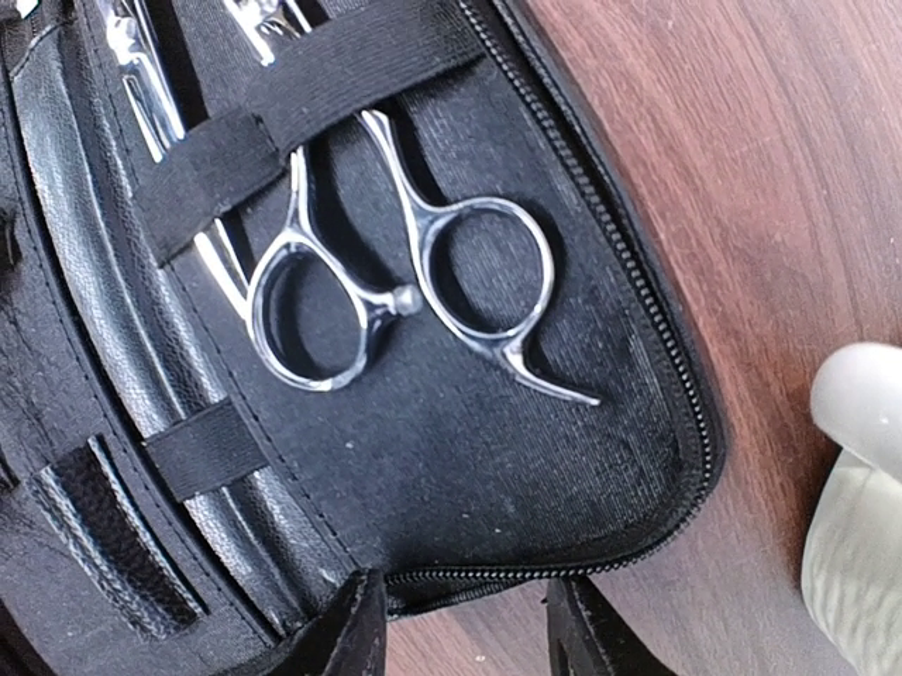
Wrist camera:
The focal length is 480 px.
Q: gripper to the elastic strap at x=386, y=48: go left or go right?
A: The elastic strap at x=386, y=48? left.
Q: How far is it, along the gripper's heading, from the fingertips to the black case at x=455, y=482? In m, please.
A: The black case at x=455, y=482 is 0.01 metres ahead.
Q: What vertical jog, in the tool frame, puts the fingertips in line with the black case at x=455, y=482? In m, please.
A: You'd move 0.02 metres up.
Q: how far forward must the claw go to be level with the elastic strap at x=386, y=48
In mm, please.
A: Around 22 millimetres forward.
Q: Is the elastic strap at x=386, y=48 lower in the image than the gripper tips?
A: No.
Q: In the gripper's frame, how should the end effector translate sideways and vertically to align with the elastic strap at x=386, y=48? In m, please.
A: You'd move 0.01 metres left and 0.10 metres up.
